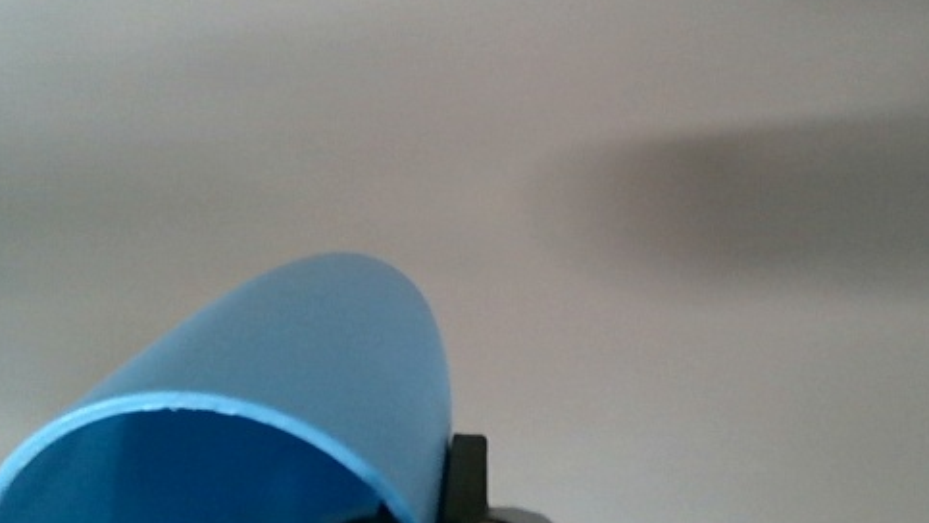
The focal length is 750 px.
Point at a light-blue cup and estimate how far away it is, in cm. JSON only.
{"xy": [289, 412], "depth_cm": 10.5}
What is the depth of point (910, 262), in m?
0.31
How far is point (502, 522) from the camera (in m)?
0.12
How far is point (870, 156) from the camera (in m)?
0.29
